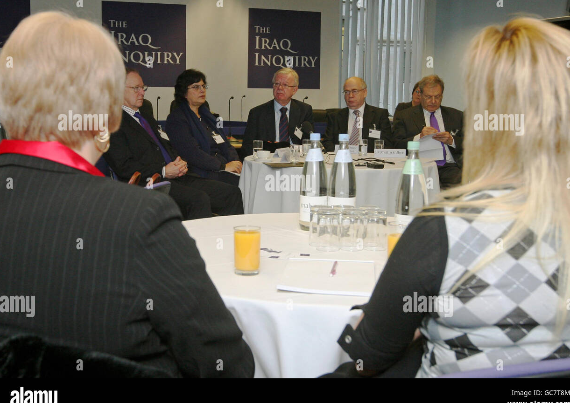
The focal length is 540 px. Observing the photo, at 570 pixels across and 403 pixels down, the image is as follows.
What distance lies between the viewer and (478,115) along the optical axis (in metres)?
0.99

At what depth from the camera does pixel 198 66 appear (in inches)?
333

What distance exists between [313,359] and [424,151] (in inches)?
152

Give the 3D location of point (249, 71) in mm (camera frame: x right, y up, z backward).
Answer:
(-567, 2074, -8630)

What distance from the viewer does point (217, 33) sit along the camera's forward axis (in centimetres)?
851

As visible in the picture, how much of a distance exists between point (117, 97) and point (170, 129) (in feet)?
12.6

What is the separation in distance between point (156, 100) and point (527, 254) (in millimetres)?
7878

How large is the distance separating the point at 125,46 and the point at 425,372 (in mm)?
7918

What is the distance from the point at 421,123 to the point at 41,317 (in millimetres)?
5028

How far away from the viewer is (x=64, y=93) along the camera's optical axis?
98 cm

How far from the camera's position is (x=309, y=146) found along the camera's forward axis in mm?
4208

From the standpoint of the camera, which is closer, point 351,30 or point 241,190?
point 241,190

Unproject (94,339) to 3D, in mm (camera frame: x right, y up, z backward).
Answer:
(-337, -244, -954)

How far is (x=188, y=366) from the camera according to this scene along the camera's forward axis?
3.44 ft

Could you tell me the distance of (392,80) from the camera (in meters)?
9.93

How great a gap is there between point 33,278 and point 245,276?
625mm

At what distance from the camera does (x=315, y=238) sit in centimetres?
177

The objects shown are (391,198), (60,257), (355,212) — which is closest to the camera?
(60,257)

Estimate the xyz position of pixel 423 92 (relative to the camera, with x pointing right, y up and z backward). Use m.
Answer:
(1.40, 1.11, -5.45)

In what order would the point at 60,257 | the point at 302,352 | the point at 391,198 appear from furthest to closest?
the point at 391,198, the point at 302,352, the point at 60,257

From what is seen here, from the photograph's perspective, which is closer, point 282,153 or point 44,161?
point 44,161

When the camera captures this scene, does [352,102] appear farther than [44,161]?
Yes

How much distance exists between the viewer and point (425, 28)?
388 inches
